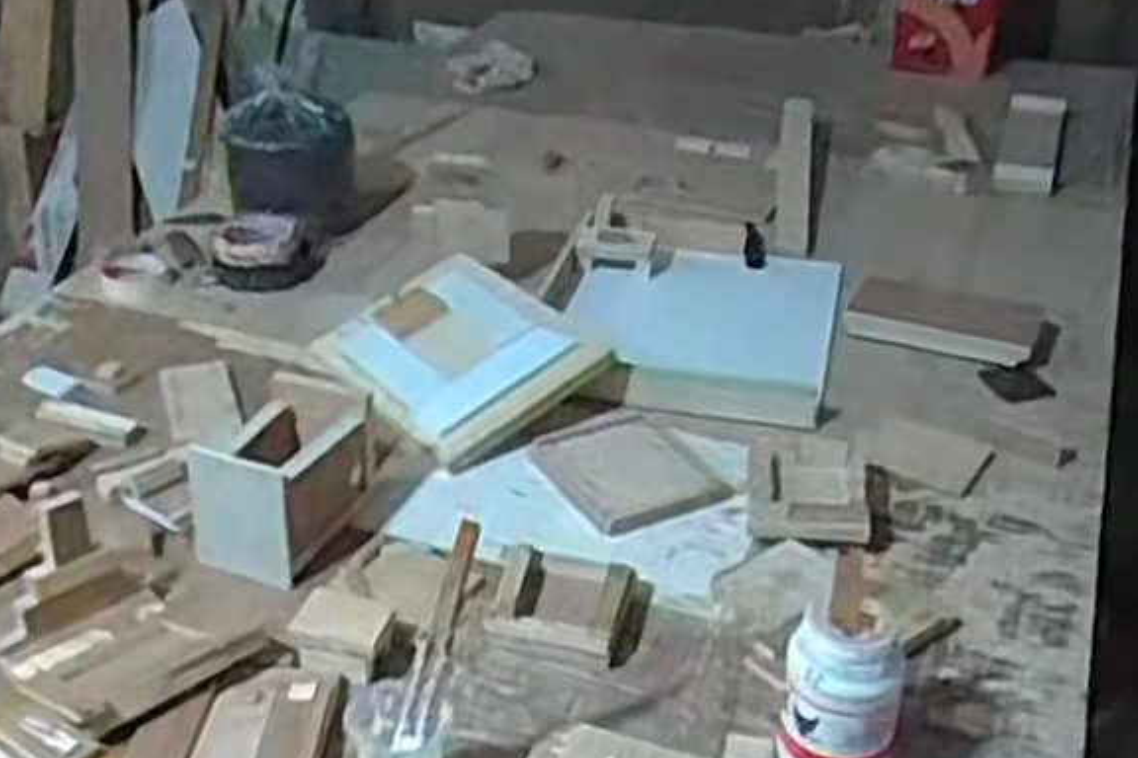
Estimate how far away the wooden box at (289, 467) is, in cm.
119.9
